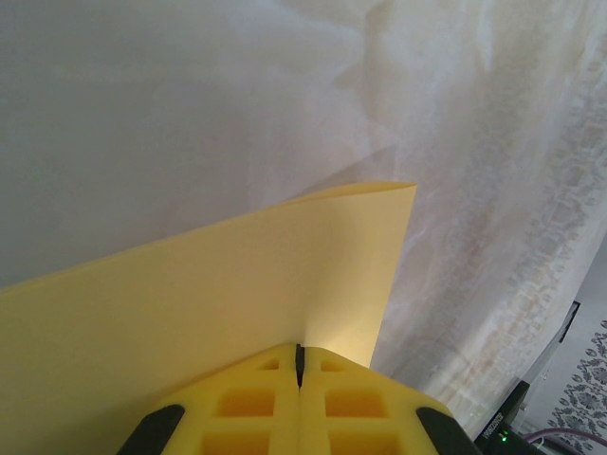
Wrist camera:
the sheet at (236, 283) depth from viewpoint: 3 inches
Wrist image vertical direction from the tool axis for the sheet at (236, 283): up
L/R of the sheet at (236, 283) w.r.t. gripper: left
